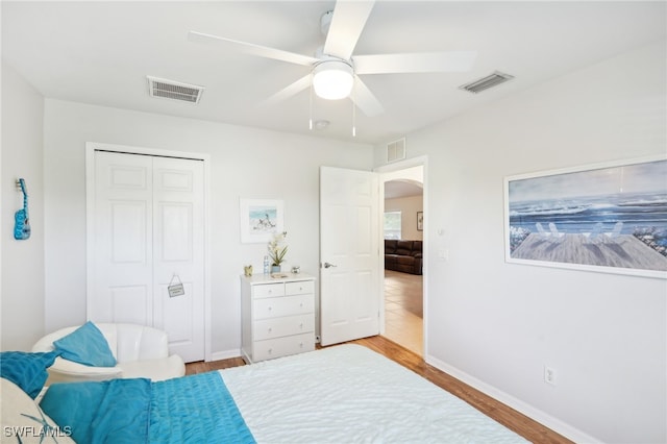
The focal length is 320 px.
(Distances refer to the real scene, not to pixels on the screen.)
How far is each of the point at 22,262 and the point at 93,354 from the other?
0.96 meters

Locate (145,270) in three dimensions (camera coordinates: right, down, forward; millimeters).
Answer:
(-1808, 466, 3041)

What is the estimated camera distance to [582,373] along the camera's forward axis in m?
2.12

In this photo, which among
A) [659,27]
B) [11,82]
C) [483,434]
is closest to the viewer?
[483,434]

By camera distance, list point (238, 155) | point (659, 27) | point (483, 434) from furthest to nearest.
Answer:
point (238, 155), point (659, 27), point (483, 434)

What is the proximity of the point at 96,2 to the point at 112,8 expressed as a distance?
6 cm

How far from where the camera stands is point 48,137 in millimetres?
2689

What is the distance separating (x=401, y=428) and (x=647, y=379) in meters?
1.65

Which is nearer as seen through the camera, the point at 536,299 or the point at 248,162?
the point at 536,299

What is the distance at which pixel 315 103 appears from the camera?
2842mm

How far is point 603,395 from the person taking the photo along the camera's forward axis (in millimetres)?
2014

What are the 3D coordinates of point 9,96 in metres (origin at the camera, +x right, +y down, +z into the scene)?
(-2.18, -0.85, 2.13)

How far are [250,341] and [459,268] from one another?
2.15 m

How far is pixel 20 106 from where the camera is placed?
7.45 feet

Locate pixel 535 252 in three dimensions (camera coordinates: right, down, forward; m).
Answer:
(1.52, 0.23, 2.38)

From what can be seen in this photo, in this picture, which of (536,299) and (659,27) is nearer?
(659,27)

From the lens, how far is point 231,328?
3416 mm

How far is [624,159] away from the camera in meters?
1.93

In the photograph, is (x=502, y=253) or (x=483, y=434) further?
(x=502, y=253)

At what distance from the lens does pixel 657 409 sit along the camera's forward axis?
1801 millimetres

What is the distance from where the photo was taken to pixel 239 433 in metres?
1.24

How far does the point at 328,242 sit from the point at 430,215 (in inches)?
48.0

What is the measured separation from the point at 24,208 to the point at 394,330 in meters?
3.96
